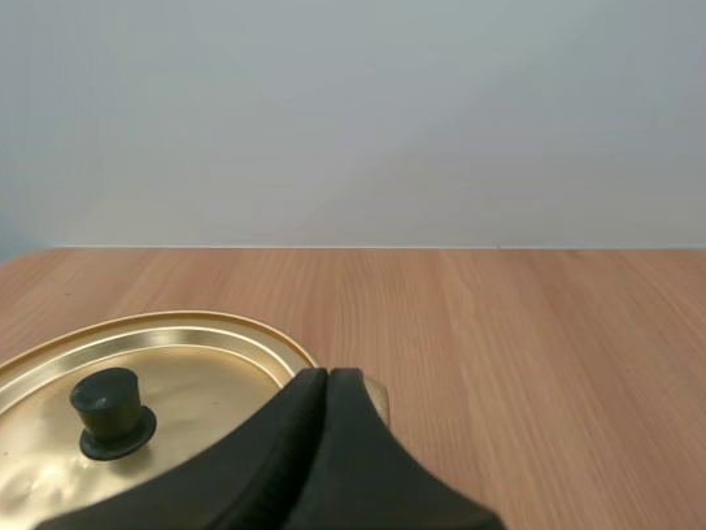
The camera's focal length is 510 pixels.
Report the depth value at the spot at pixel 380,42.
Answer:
Approx. 41.0 cm
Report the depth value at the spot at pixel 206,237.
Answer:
Approx. 51.4 cm
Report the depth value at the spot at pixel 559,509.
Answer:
Approx. 25.1 cm
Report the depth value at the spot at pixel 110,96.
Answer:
Approx. 44.6 cm
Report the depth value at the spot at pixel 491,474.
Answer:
Approx. 27.1 cm
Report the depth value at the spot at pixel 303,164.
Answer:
Approx. 46.9 cm
